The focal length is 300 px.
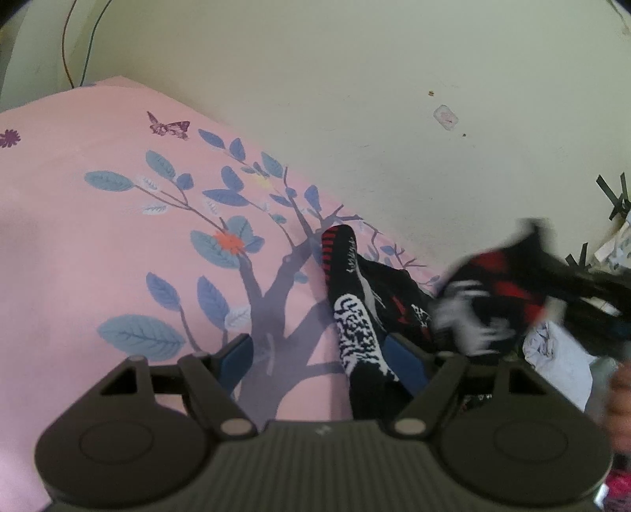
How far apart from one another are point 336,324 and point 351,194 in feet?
0.862

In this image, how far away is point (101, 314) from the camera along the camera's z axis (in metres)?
0.114

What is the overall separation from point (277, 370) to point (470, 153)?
15.95 inches

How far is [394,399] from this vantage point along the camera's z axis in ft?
0.628

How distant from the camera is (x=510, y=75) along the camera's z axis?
0.303 metres

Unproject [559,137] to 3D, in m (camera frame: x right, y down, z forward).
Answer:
(0.402, -0.228, 0.342)

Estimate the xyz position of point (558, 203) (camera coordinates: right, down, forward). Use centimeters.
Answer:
(44.1, -12.6, 41.4)

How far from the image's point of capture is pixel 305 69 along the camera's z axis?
0.331 metres

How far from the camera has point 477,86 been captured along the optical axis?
321 mm

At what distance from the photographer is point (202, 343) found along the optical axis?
0.146 meters

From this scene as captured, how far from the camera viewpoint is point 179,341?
138mm

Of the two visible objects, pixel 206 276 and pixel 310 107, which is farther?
pixel 310 107

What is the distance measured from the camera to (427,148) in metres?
0.384

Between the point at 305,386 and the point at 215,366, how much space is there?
8.6cm

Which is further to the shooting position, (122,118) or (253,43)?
(253,43)

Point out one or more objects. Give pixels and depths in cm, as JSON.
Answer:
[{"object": "cream wall", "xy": [355, 98], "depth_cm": 35.1}, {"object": "pink bedsheet", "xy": [98, 256], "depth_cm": 13.2}]

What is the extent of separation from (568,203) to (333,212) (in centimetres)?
46.2
